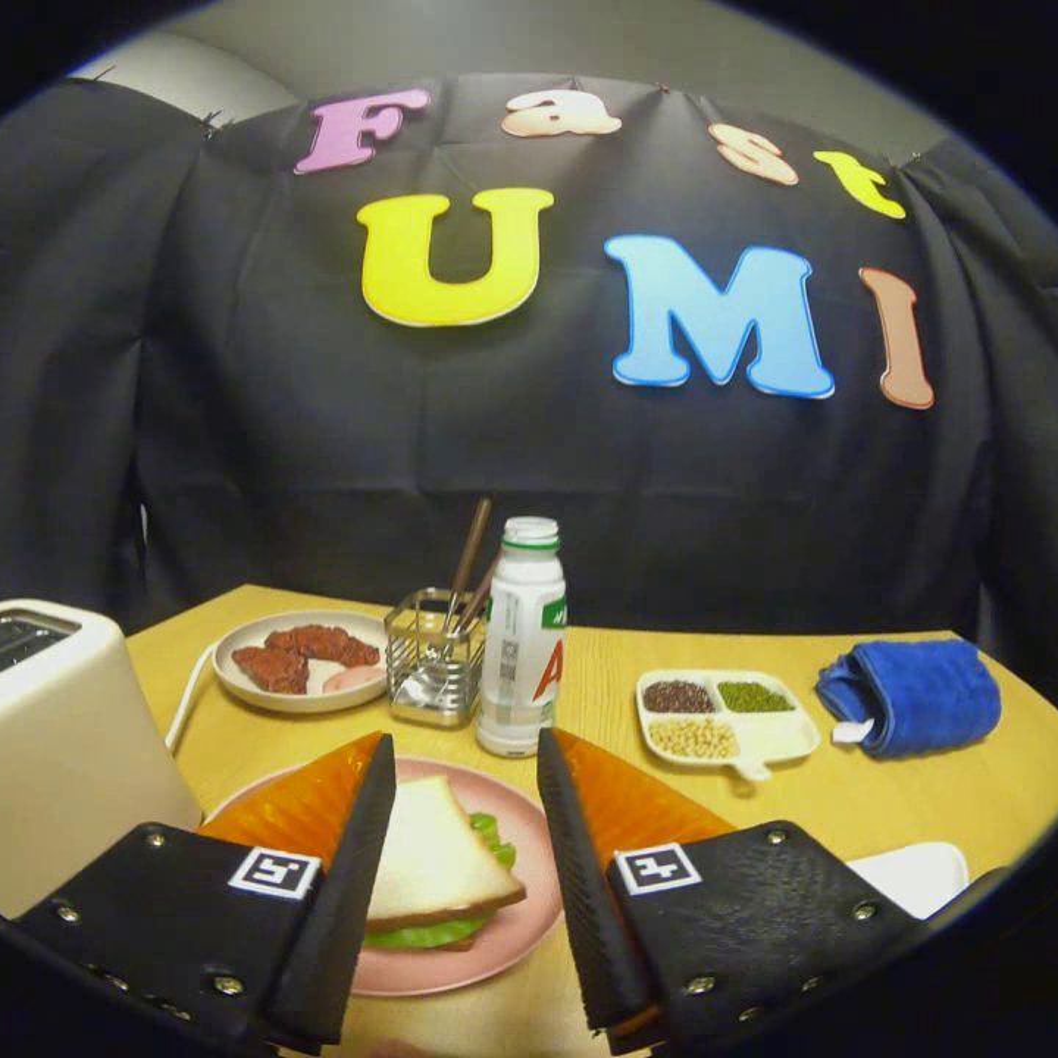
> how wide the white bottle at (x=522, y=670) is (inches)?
Approx. 2.1 inches
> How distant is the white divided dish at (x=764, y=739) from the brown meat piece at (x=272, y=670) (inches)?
Approx. 17.9 inches
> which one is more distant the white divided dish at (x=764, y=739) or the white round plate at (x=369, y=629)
The white round plate
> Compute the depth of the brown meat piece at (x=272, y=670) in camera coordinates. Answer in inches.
Approx. 16.8 inches
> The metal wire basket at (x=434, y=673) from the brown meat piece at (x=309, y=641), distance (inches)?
Approx. 7.4 inches
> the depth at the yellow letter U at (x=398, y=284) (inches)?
Approx. 24.9 inches
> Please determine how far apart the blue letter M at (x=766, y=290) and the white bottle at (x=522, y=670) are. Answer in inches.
Approx. 28.6 inches
